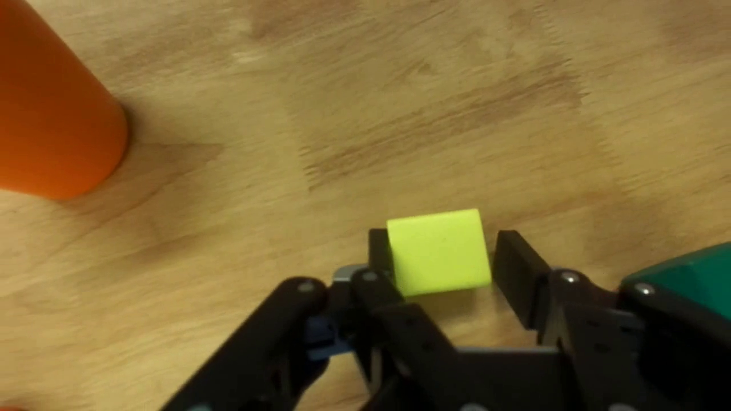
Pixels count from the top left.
> Give me the range from the camera to the surface at 185,61. Measure in inches.
8.3 in.
> In the actual world, the surface at 578,80 is how far from the surface at 675,68 in inches?
1.8 in.
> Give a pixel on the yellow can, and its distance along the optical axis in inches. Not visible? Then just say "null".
null
